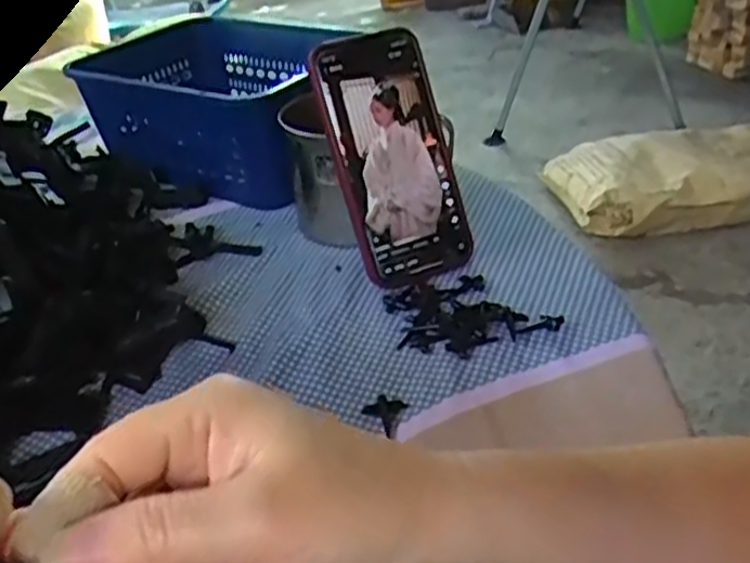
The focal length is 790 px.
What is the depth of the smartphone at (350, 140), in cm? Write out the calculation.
Edge pixels: (355, 34), (423, 279)
Physical size across the view ≈ 16.5 cm
Size in the image = √((423 - 355)² + (279 - 34)²) = 254 px
Distance from the camera = focal length × physical size / size in the image = 790 × 16.5 / 254 = 51.3 cm
